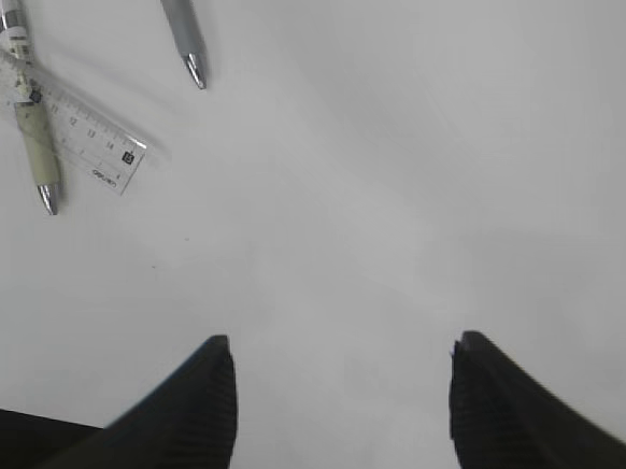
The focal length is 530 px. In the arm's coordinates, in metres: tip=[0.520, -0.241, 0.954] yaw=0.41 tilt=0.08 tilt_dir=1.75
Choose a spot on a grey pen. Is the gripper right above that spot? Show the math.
Grey pen: pixel (187, 45)
Spot straight below the gripper: (329, 179)
Error right in the image ≈ -0.065 m
Error up in the image ≈ 0.064 m
Image right, in the arm's axes = (cos(yaw), sin(yaw)) = (cos(0.41), sin(0.41)) = (0.917, 0.399)
Image up, in the arm's axes = (-sin(yaw), cos(yaw)) = (-0.399, 0.917)
Move = error right · image right + error up · image up = -0.065 · (0.917, 0.399) + 0.064 · (-0.399, 0.917) = (-0.085, 0.033) m
Target = tip + move = (0.520, -0.241) + (-0.085, 0.033) = (0.435, -0.208) m
Length of the move = √((-0.085)² + 0.033²) = 0.091 m
Lined up (within 0.02 m)? 0.091 ≥ 0.02, so no
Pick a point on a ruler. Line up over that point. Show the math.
Ruler: pixel (89, 144)
Spot straight below the gripper: (329, 179)
Error right in the image ≈ -0.112 m
Error up in the image ≈ 0.020 m
Image right, in the arm's axes = (cos(yaw), sin(yaw)) = (cos(0.41), sin(0.41)) = (0.917, 0.399)
Image up, in the arm's axes = (-sin(yaw), cos(yaw)) = (-0.399, 0.917)
Move = error right · image right + error up · image up = -0.112 · (0.917, 0.399) + 0.020 · (-0.399, 0.917) = (-0.111, -0.026) m
Target = tip + move = (0.520, -0.241) + (-0.111, -0.026) = (0.409, -0.267) m
Length of the move = √((-0.111)² + (-0.026)²) = 0.114 m
Lined up to begin with (within 0.02 m)? 0.114 ≥ 0.02, so no
